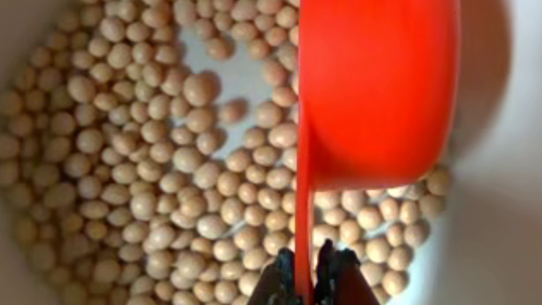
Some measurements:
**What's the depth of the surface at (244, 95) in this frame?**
Roughly 0.159m.

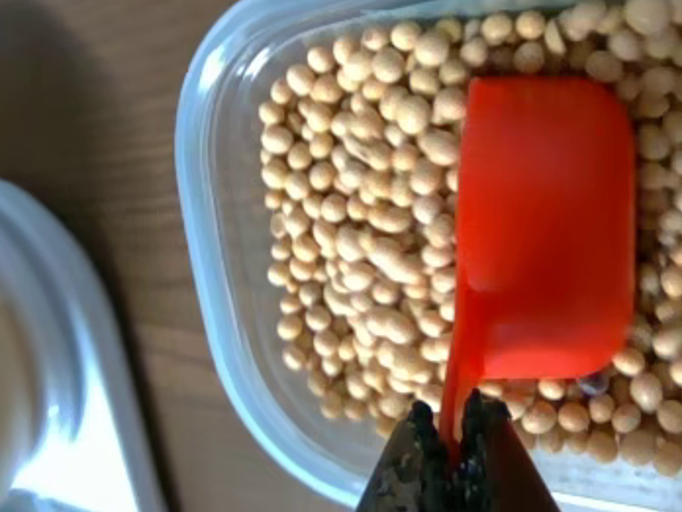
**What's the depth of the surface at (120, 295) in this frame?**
Roughly 0.300m.

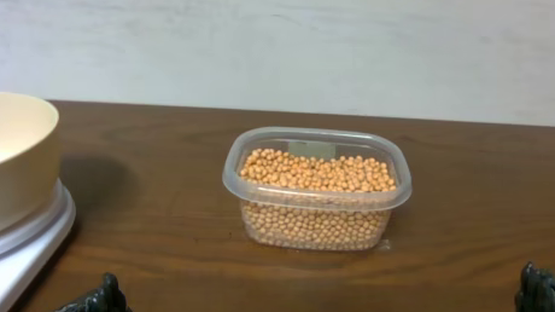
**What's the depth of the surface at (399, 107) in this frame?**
Roughly 0.603m.

